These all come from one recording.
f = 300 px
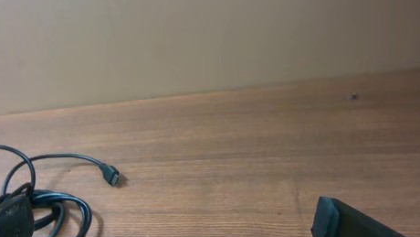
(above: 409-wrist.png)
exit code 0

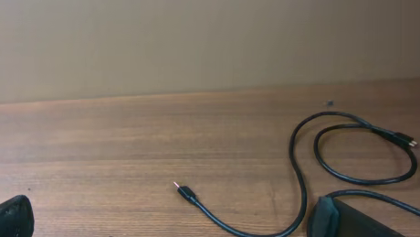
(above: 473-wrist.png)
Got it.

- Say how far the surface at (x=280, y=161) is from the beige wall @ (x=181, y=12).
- About 33.2 cm apart.
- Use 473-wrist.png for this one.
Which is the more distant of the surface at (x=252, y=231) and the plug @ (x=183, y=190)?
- The plug @ (x=183, y=190) sits farther back.
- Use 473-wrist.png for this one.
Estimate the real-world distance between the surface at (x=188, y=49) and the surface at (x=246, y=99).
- Best guess: 15.3 cm.
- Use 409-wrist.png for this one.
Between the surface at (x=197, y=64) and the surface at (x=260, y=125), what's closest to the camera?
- The surface at (x=260, y=125), by the look of it.
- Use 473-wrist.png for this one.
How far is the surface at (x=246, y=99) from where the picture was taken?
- 58.9 cm from the camera.
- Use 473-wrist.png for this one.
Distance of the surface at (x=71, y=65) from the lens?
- The depth is 60.2 cm.
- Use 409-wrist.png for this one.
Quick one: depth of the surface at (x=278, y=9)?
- I'd estimate 55.5 cm.
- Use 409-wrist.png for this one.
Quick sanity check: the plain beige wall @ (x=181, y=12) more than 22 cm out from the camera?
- Yes.
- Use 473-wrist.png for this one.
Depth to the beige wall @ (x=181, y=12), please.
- It's roughly 55.7 cm from the lens.
